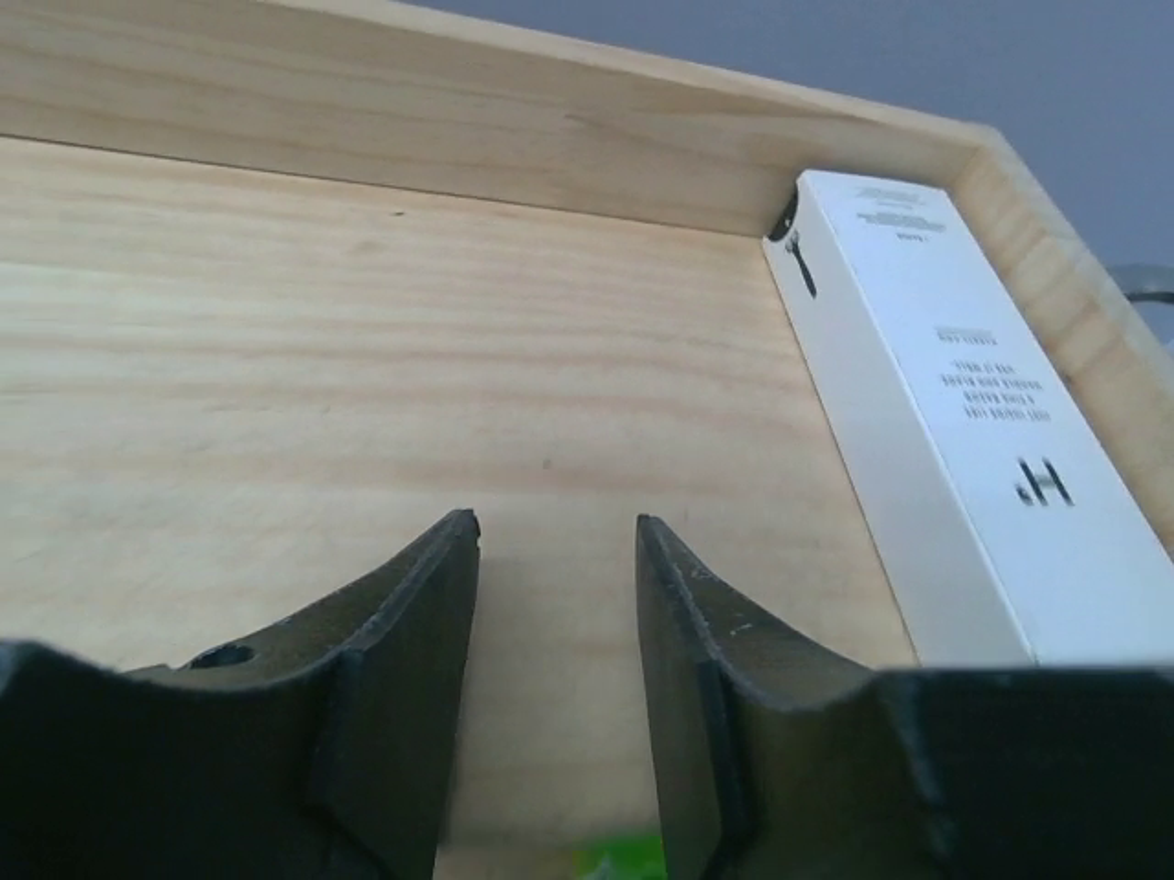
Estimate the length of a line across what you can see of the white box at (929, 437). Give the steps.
True size: about 6.4 cm
Edges: (848, 469), (1064, 387)
Apparent size = sqrt((1064 - 848)^2 + (469 - 387)^2) = 231 px
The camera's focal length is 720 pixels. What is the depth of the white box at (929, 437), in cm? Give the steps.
Distance = focal length * true size / apparent size = 720 * 6.4 / 231 = 19.9 cm
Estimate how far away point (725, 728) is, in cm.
5.1
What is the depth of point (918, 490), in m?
0.181
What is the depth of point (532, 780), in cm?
14.0
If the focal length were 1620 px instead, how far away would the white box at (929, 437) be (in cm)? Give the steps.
Distance = focal length * true size / apparent size = 1620 * 6.4 / 231 = 44.9 cm
